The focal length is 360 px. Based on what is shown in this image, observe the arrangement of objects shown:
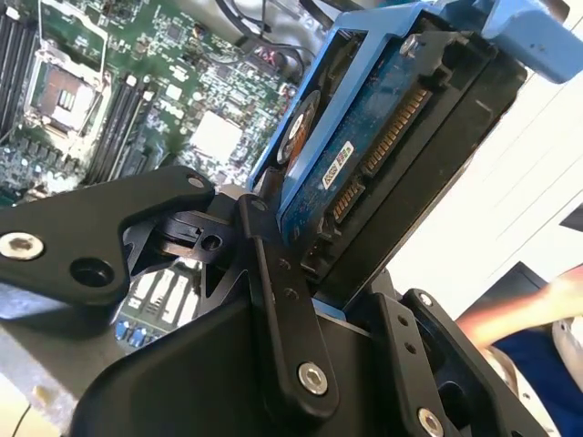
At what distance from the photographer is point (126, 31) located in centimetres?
36.5

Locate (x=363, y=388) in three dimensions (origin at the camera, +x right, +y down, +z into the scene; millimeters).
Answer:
(16, 38, 79)

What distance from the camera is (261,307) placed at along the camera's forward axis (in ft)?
0.26

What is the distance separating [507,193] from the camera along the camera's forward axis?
18.79 inches

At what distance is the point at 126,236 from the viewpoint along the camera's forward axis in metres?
0.09

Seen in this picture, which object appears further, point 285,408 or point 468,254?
point 468,254

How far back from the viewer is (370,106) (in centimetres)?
10.6

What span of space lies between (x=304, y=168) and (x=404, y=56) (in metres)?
0.05

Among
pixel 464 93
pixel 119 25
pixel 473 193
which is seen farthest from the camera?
pixel 473 193

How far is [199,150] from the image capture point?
16.65 inches

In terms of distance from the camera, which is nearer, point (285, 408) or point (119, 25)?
point (285, 408)

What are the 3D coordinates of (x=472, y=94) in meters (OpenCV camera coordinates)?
(0.043, -0.029, 0.084)

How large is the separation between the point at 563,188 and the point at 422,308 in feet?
1.60

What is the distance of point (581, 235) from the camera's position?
0.62 m

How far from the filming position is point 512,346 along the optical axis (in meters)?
0.92

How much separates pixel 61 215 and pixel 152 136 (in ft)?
1.22

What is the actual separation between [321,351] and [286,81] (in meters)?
0.36

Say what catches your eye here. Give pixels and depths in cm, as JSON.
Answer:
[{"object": "disk", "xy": [401, 147], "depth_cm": 9.4}]
